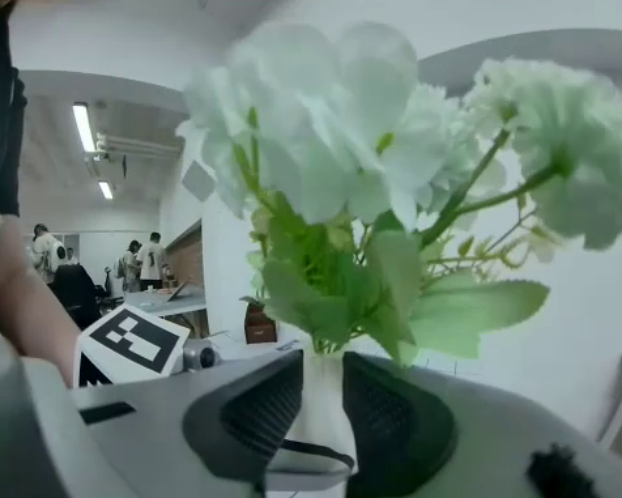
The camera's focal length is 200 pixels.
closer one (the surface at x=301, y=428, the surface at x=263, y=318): the surface at x=301, y=428
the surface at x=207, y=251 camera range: 1.26 metres
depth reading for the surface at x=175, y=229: 2.57 metres
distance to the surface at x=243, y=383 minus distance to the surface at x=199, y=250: -2.03 metres
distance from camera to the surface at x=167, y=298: 1.39 metres
